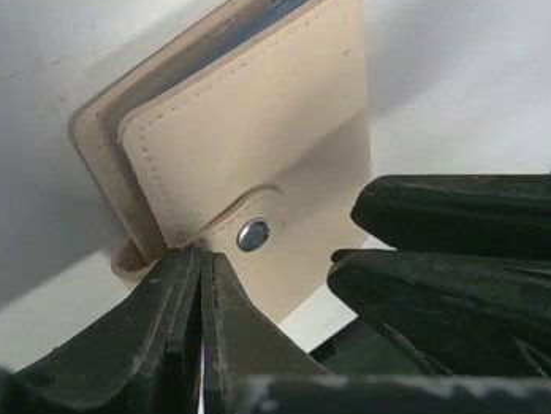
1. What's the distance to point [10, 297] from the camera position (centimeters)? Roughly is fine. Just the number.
14
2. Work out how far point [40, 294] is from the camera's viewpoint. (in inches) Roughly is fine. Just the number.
6
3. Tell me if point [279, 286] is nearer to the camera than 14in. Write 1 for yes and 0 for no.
1
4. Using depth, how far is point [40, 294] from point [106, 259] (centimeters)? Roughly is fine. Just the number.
2
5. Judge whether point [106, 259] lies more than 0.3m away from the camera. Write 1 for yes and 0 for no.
0
